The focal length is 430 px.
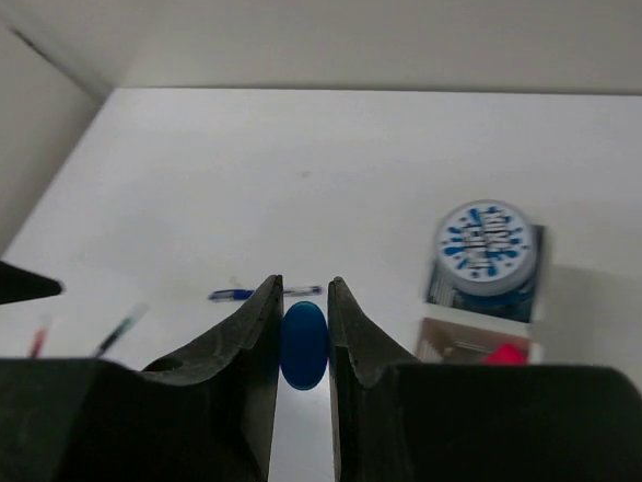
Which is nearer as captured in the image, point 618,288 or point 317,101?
point 618,288

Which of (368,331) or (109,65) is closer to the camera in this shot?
(368,331)

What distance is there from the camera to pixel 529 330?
0.282 meters

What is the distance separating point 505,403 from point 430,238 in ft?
1.429

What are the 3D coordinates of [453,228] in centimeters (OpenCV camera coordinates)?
(9.2, -0.9, 29.7)

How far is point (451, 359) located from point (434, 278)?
0.104 meters

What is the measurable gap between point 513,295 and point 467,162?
0.227 meters

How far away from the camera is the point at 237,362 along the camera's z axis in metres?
0.079

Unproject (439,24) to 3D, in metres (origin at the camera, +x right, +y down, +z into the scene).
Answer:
(0.124, -0.228, 0.444)

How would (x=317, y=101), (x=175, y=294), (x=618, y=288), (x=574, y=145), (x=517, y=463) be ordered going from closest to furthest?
(x=517, y=463)
(x=618, y=288)
(x=574, y=145)
(x=175, y=294)
(x=317, y=101)

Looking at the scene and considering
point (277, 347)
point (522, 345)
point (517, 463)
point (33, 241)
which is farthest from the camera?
point (33, 241)

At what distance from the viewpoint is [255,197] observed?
1.930ft

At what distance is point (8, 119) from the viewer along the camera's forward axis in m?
0.806

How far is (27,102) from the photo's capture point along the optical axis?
32.54 inches

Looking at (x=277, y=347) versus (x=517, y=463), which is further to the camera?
(x=277, y=347)

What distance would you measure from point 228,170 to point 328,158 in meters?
0.164

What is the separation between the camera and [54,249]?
737 millimetres

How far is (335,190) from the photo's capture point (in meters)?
0.537

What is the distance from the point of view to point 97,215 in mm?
725

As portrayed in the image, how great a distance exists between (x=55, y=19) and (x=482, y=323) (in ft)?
2.803

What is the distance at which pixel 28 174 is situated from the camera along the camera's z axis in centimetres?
85.1

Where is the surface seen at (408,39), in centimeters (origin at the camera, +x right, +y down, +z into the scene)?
(10.0, -22.9, 48.1)
